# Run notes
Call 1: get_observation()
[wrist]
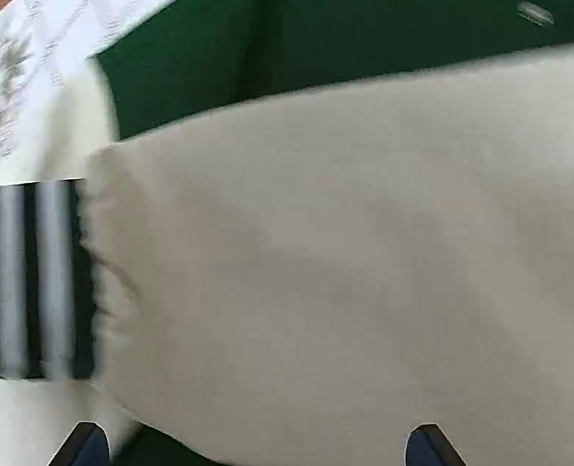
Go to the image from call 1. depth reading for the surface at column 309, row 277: 6.9 inches
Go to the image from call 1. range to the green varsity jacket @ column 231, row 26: 9.0 inches
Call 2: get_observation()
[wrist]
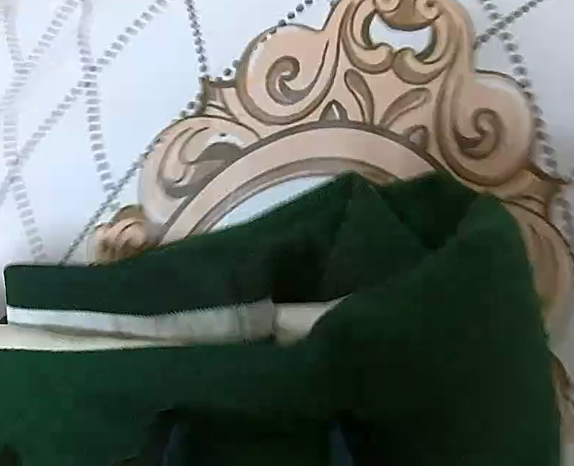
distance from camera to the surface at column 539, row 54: 3.6 inches
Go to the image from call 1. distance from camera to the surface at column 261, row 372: 6.9 inches
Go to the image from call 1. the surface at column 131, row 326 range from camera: 7.6 inches
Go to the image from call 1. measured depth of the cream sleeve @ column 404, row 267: 6.5 inches
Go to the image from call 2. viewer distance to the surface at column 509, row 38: 3.7 inches
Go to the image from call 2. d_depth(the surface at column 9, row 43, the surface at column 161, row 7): 1.0 inches
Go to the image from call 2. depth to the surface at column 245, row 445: 4.1 inches
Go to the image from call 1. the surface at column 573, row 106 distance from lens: 6.1 inches
